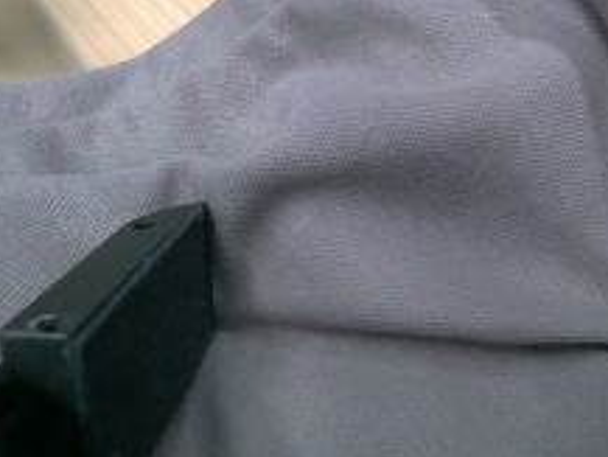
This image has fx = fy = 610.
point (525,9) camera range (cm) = 10.0
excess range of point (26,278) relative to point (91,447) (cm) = 3.1
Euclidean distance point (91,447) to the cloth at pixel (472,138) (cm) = 6.5
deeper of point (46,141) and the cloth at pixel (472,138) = point (46,141)
